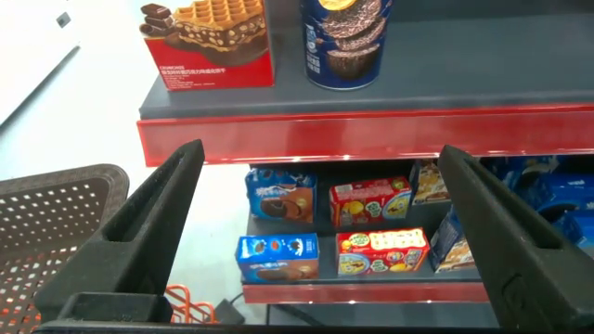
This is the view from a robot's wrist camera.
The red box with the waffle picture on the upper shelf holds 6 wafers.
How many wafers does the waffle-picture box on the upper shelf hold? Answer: 6 wafers
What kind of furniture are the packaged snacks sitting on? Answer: Dark shelves with red front edges
How much distance separates the camera from the biscuit boxes at pixel (379, 251)? (Unit: cm) Just the number. Answer: 46.0
Compute the depth of the surface at (284, 278) in camera coordinates. (Unit: cm) Just the number. Answer: 49.3
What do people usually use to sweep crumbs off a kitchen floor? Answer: A broom and dustpan
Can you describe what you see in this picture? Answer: Your two dark gripper fingers are in front of shelves stocked with colourful snack boxes and a blue can-shaped container, with a perforated basket off to the left.
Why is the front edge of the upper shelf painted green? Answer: It isn't green; it's red.
